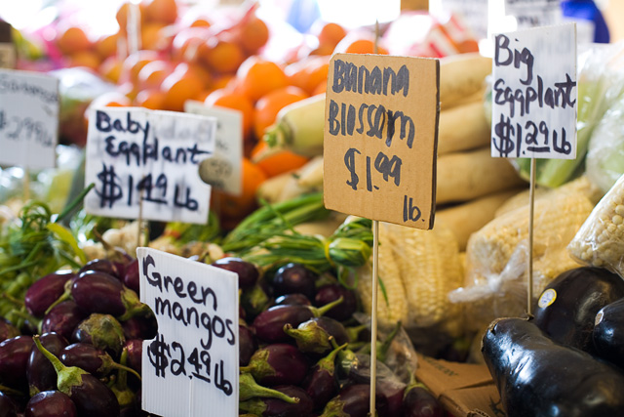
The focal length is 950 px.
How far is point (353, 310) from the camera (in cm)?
127.9
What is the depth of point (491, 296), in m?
1.285
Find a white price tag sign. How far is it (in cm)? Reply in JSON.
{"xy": [534, 93], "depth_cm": 115.4}
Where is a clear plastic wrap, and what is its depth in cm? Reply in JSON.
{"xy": [512, 255], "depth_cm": 126.4}
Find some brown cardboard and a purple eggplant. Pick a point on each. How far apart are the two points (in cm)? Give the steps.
Brown cardboard: at (377, 147), depth ≈ 104.7 cm
Purple eggplant: at (284, 317), depth ≈ 114.2 cm
Offset across the image ≈ 22.5 cm
Depth offset = 114.2 - 104.7 = 9.5 cm
Distance = √(offset across the image² + depth offset²) = √(22.5² + 9.5²) = 24.4 cm
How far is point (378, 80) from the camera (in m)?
1.039
